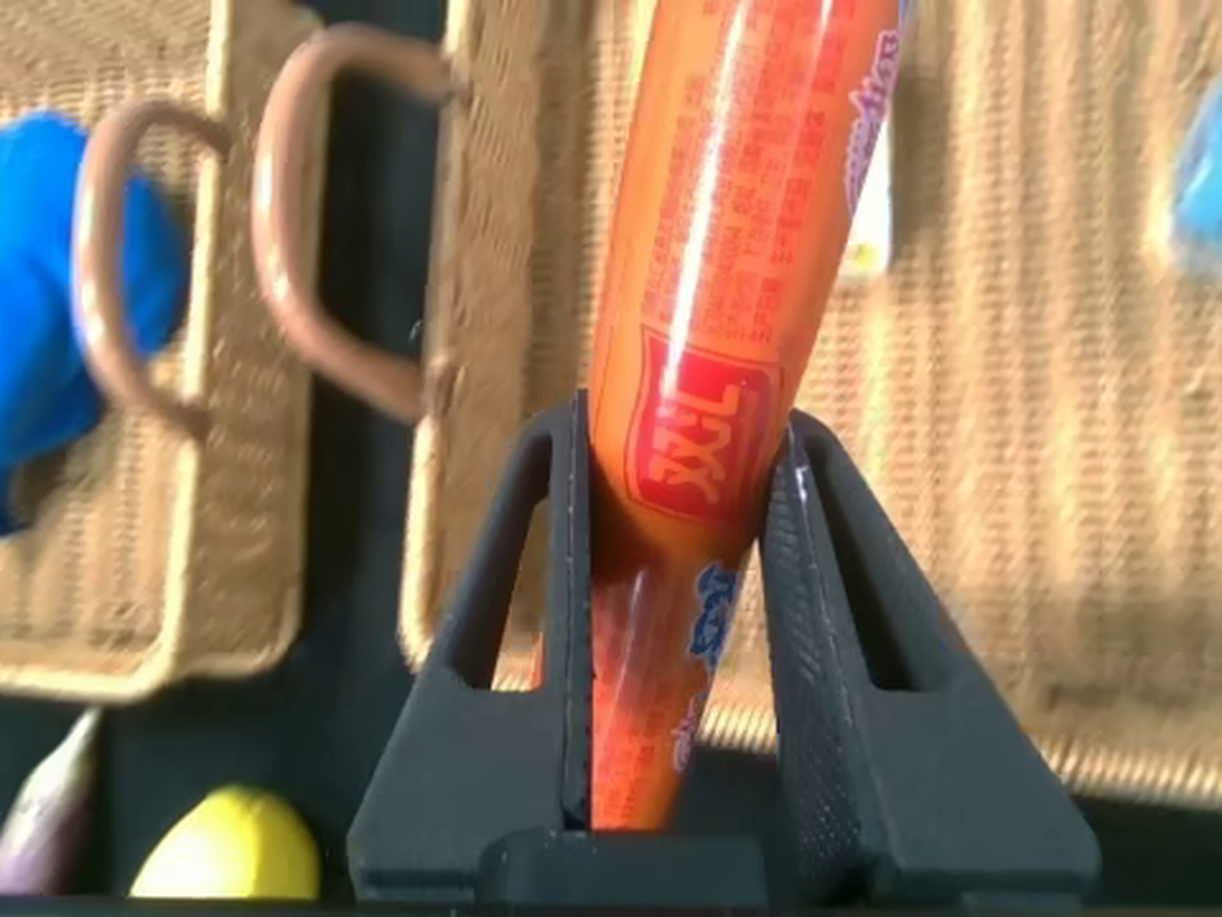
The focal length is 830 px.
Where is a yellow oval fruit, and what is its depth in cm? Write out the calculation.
Pixel: (238, 852)
Edges: (161, 843), (311, 843)
Apparent span = 311 − 161 = 150 px
Actual span ≈ 5.4 cm
Depth = focal length × actual span ÷ apparent span = 830 × 5.4 ÷ 150 = 29.9 cm
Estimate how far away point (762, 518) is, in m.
0.12
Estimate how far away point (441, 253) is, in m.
0.27
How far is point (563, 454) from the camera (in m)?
0.12
